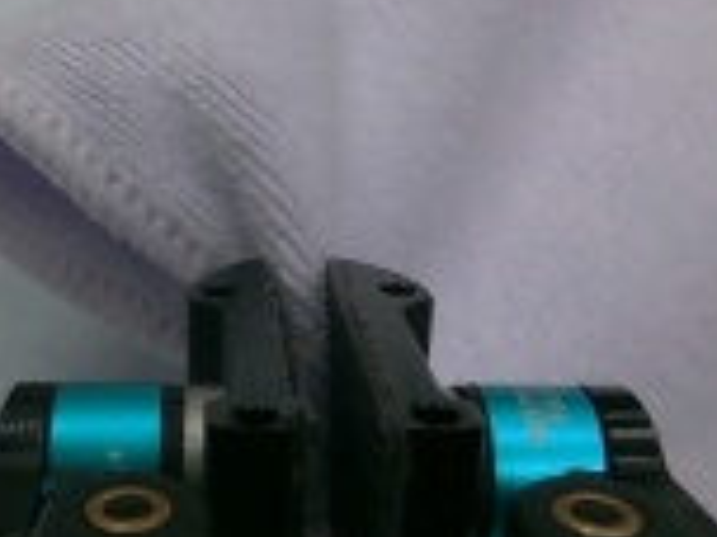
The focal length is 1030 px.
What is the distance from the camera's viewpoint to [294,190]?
0.120m

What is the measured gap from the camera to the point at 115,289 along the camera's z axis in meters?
0.131

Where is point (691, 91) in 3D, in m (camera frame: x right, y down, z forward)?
(0.056, -0.030, 0.187)

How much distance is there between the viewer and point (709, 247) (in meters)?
0.171

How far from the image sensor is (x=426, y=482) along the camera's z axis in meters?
0.080

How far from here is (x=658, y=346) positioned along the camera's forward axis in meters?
0.154

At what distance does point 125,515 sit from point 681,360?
0.340 ft

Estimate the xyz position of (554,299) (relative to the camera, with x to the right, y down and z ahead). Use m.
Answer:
(0.028, 0.005, 0.155)

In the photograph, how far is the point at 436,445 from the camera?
0.263 ft

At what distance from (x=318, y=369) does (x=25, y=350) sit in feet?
0.190

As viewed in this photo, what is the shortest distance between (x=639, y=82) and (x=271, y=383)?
0.402 ft

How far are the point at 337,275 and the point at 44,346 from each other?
0.055m

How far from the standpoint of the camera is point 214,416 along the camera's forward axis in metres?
0.080

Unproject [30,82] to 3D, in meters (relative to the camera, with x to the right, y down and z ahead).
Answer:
(-0.037, -0.021, 0.113)

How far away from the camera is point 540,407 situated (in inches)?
3.45

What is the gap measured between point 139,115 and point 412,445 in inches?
2.21

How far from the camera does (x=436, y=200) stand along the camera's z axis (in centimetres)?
15.9
